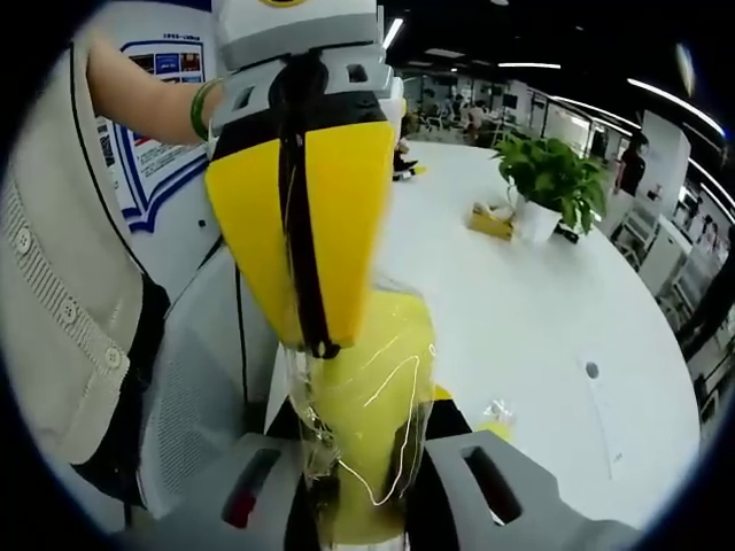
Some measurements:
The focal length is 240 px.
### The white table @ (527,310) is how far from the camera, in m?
approximately 0.427 meters

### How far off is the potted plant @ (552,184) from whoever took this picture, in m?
approximately 0.444 meters

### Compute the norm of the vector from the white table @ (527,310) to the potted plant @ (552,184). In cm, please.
approximately 32.2 centimeters

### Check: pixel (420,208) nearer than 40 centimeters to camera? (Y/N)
N

